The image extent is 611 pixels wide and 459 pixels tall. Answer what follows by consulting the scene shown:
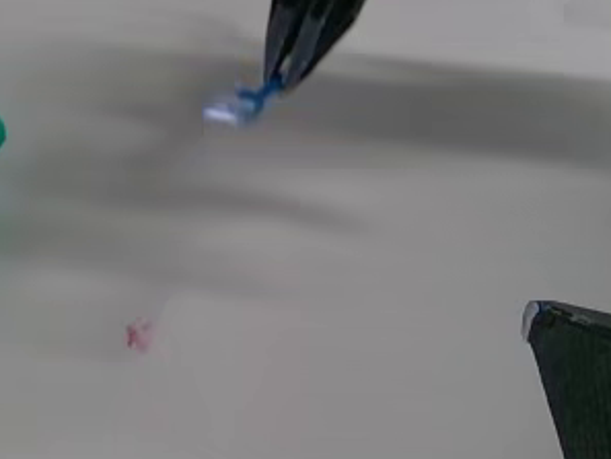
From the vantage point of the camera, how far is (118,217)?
0.312m

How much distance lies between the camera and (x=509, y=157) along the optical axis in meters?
0.389

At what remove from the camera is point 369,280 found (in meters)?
0.315

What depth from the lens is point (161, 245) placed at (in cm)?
30.5

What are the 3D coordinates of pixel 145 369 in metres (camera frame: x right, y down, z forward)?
(-0.053, 0.046, 0.265)

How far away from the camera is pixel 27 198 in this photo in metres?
0.311

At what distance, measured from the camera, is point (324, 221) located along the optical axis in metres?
0.332

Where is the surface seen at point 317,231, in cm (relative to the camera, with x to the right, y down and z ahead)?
(0.4, 0.1, 32.8)

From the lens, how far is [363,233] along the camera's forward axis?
332 millimetres

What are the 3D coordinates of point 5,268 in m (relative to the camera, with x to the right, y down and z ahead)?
(-0.108, 0.014, 0.282)

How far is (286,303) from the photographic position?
0.980 ft

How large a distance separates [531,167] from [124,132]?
182 mm

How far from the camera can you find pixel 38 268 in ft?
0.934
